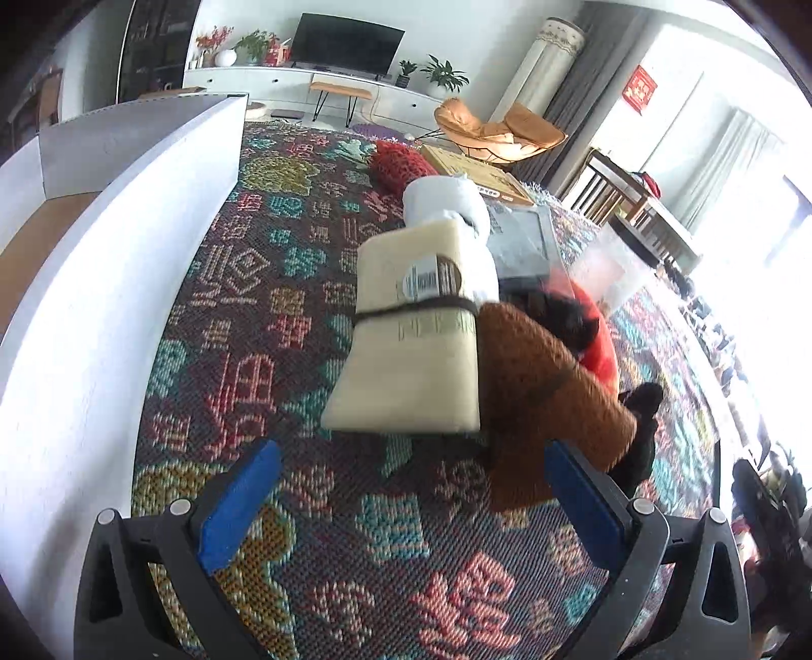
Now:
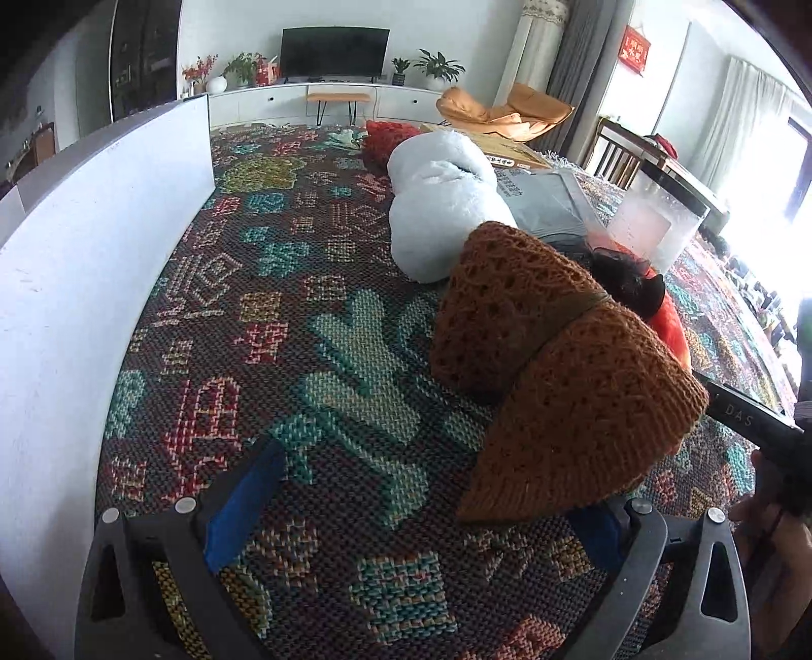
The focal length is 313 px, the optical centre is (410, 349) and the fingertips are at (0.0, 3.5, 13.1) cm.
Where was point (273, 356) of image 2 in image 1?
[300, 343]
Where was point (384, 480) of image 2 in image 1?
[382, 440]
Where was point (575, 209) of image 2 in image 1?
[544, 250]
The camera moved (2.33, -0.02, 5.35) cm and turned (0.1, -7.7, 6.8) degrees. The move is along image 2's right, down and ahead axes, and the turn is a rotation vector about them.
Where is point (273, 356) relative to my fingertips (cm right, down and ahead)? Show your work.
Match in image 1: (300, 343)
Lens distortion: small
Corrected for the turn = (300, 343) rotated by (-0.1, 7.7, -6.8) degrees = (345, 354)
Parallax in x = 345 - 273 = 72 px
Pixels from centre = 345 - 410 = -65 px
Depth = (focal length × move right - pixels from centre × move ahead) / parallax = (313 × 2.33 - (-65) × 5.35) / 72 = (729.29 - (-347.75)) / 72 = 1077.04 / 72 = 15.0 cm
Right of the camera ≈ -7.1 cm
Down from the camera ≈ 0.4 cm
From the fingertips = (right, down, depth) - fingertips = (-7.1, 0.4, 15.0) - (0.0, 3.5, 13.1) = (-7.1, -3.1, 1.9) cm
Is that point where the fingertips would close? no
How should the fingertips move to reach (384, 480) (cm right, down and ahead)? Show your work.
Match in image 1: (382, 440)
Lens distortion: small
Corrected for the turn = (382, 440) rotated by (-0.1, 7.7, -6.8) degrees = (435, 441)
Parallax in x = 435 - 384 = 51 px
Pixels from centre = 435 - 410 = 25 px
Depth = (focal length × move right - pixels from centre × move ahead) / parallax = (313 × 2.33 - 25 × 5.35) / 51 = (729.29 - 133.75) / 51 = 595.54 / 51 = 11.7 cm
Right of the camera ≈ -1.1 cm
Down from the camera ≈ 5.2 cm
From the fingertips = (right, down, depth) - fingertips = (-1.1, 5.2, 11.7) - (0.0, 3.5, 13.1) = (-1.1, 1.7, -1.4) cm
Is that point where the fingertips would close? maybe
